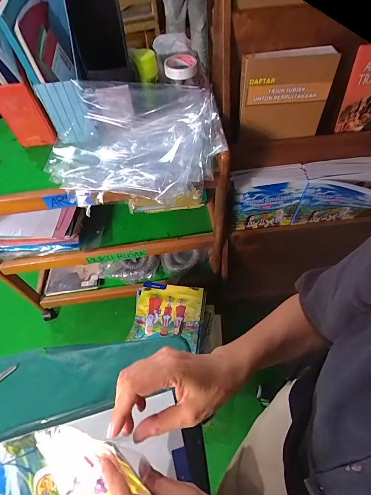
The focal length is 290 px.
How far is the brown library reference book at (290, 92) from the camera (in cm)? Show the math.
Endpoints: (240, 71), (336, 71)
Physical size ~ 23.0 cm
Apparent size = 336 - 240 = 96 px
Distance from the camera = focal length * physical size / apparent size = 290 * 23.0 / 96 = 69.5 cm
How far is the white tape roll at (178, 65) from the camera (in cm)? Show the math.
Endpoints: (163, 66), (197, 66)
Physical size ~ 8.9 cm
Apparent size = 197 - 163 = 34 px
Distance from the camera = focal length * physical size / apparent size = 290 * 8.9 / 34 = 75.9 cm
